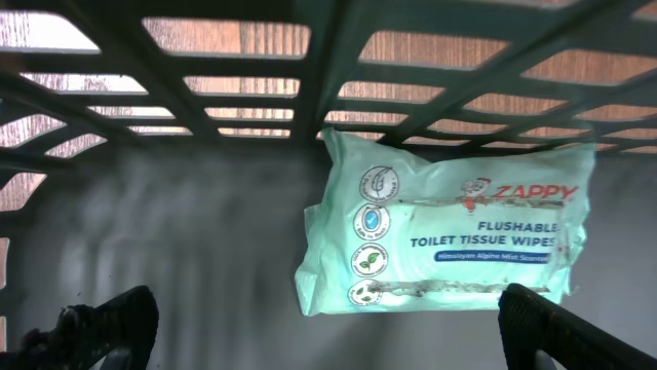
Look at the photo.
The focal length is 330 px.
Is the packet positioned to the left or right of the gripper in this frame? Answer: Right for the packet.
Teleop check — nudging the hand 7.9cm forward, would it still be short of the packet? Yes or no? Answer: no
